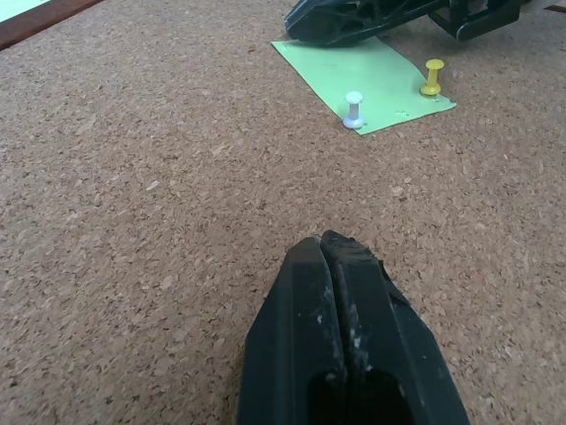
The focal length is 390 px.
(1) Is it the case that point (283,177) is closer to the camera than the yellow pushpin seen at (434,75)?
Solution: yep
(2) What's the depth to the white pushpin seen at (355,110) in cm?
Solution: 14.0 cm
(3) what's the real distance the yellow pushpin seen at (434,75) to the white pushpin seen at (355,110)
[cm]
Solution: 4.3 cm
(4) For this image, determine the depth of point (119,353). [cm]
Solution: 8.9 cm
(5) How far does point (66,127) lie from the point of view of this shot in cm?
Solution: 14.0 cm
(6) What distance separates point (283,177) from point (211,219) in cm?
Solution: 2.8 cm
